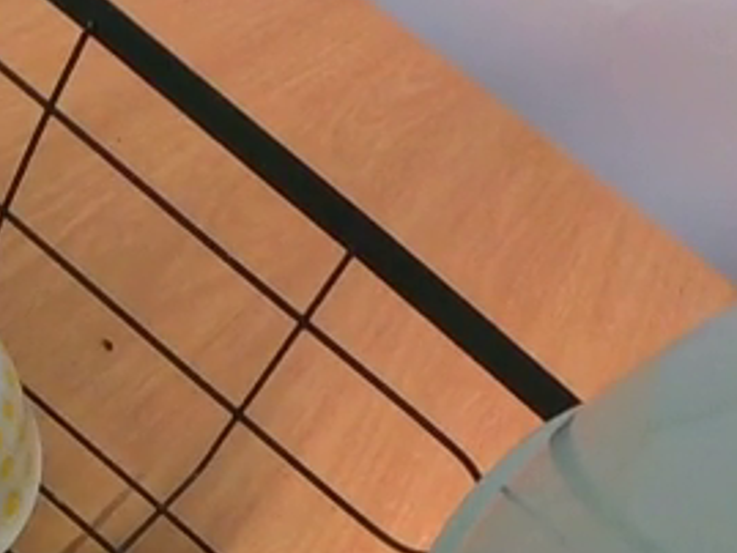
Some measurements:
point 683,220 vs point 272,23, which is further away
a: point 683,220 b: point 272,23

a

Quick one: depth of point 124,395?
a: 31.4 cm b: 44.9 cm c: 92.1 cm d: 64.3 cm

b

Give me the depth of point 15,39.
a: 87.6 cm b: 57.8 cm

b

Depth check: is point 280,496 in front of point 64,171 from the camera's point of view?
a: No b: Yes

b

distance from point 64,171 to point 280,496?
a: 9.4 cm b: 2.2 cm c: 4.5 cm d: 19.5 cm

d

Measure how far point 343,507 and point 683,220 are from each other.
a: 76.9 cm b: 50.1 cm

b

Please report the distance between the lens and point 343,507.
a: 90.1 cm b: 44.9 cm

b

